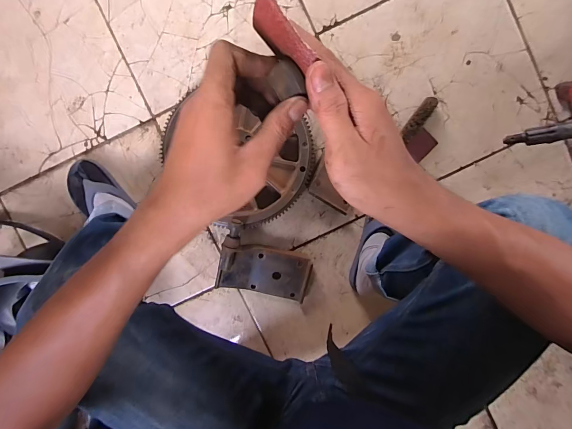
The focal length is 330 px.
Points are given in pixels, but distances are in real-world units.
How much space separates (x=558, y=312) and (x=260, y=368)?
0.339 metres

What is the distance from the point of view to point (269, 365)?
466 millimetres

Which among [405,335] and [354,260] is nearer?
[405,335]

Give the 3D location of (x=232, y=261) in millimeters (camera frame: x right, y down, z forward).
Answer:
(-118, 102, 699)

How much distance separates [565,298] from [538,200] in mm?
132

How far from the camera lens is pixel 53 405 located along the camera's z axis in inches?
8.94

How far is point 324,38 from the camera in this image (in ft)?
2.378

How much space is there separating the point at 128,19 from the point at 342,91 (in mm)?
721

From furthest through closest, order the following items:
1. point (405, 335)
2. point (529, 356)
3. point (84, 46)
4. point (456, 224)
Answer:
point (84, 46) > point (405, 335) > point (529, 356) > point (456, 224)

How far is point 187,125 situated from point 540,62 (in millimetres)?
876

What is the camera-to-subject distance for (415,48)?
2.399 feet

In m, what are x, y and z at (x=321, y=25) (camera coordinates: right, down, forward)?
(0.075, -0.413, 0.719)

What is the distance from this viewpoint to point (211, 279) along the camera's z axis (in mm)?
733

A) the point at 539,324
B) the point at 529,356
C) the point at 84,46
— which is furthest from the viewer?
the point at 84,46

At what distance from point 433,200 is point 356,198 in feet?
0.175

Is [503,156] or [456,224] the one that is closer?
[456,224]

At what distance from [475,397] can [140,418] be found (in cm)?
35.7

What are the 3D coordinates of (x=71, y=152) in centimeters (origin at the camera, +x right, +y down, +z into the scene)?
(-48.6, -14.0, 70.9)

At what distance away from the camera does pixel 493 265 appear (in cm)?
23.8

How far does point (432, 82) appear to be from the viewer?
743 millimetres

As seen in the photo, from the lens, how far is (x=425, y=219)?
0.742 ft

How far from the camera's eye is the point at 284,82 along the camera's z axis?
8.42 inches

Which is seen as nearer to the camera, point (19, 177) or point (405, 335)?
point (405, 335)
